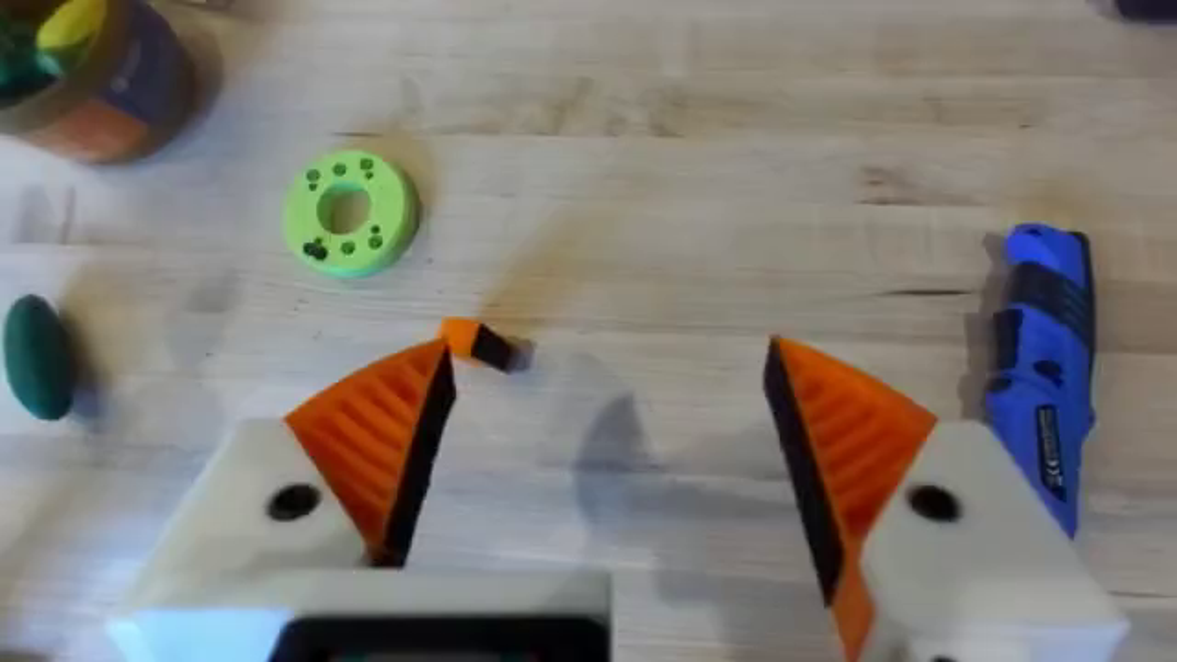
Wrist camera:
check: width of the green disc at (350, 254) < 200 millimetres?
yes
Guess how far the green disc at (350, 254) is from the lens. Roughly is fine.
46 centimetres
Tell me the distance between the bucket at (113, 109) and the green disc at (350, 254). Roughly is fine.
18 centimetres
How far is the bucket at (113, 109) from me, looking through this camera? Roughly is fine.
44 centimetres
